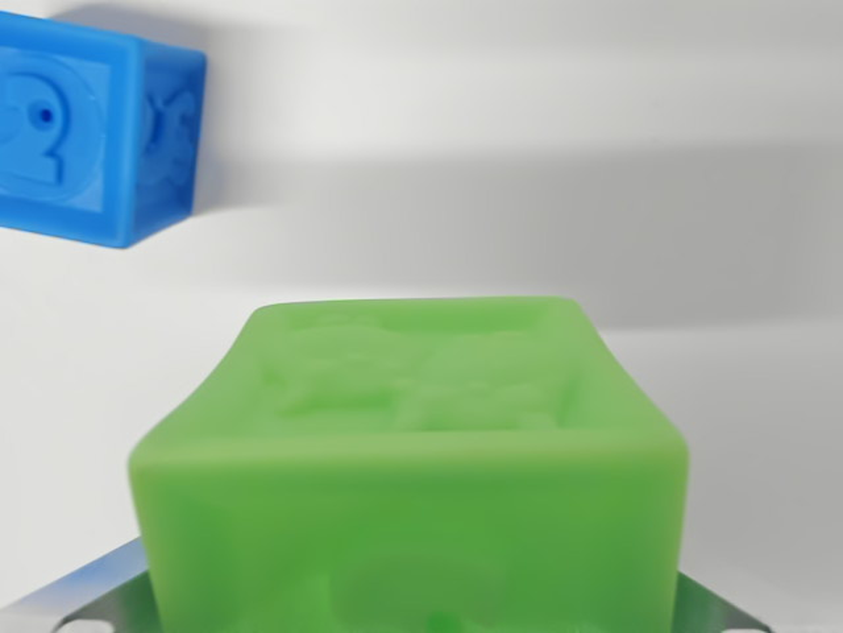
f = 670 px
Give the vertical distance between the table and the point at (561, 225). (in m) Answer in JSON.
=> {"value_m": 0.000}
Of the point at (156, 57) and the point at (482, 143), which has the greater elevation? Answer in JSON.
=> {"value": "point at (156, 57)"}
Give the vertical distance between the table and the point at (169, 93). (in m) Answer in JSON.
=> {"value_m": 0.029}
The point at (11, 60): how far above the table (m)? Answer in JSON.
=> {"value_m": 0.050}
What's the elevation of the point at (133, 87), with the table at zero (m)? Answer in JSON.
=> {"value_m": 0.051}
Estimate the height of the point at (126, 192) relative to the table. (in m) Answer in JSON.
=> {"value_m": 0.051}
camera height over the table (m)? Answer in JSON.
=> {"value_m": 0.226}
